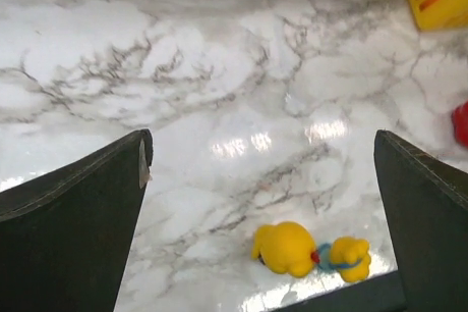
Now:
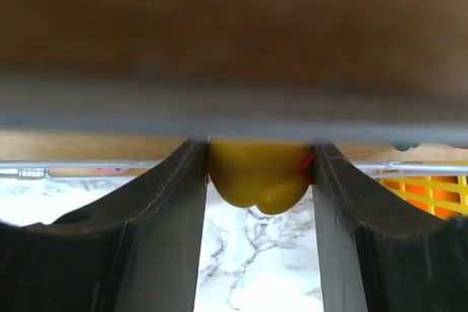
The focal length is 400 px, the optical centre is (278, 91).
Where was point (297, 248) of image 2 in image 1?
[342, 56]
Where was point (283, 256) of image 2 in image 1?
[330, 63]
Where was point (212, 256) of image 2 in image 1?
[256, 64]
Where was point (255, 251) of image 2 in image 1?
[301, 59]
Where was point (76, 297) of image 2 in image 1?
on the gripper
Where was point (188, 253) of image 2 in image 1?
on the gripper
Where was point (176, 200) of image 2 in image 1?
on the gripper
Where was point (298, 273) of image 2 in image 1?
[349, 80]
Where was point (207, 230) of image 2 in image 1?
[245, 39]
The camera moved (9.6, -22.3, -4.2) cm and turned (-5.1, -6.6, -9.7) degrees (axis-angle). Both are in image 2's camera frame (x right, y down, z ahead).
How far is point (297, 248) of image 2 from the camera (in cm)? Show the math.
Match in image 1: (342, 56)
Lens distortion: small
Without the rotation = (342, 56) rotated by (5.1, 6.6, 9.7) degrees = (399, 34)
Disparity in y = 34 - 248 = -214 px
Pixels from centre = 34 - 91 = -57 px
Depth = (focal length * move down - pixels from centre * move ahead) / disparity = (400 * (-22.3) - (-57) * (-4.2)) / (-214) = (-8920 - 239.4) / (-214) = -9159.4 / (-214) = 42.8 cm
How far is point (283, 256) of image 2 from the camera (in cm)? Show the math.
Match in image 1: (330, 63)
Lens distortion: small
Without the rotation = (330, 63) rotated by (5.1, 6.6, 9.7) degrees = (386, 39)
Disparity in y = 39 - 256 = -217 px
Pixels from centre = 39 - 91 = -52 px
Depth = (focal length * move down - pixels from centre * move ahead) / disparity = (400 * (-22.3) - (-52) * (-4.2)) / (-217) = (-8920 - 218.4) / (-217) = -9138.4 / (-217) = 42.1 cm
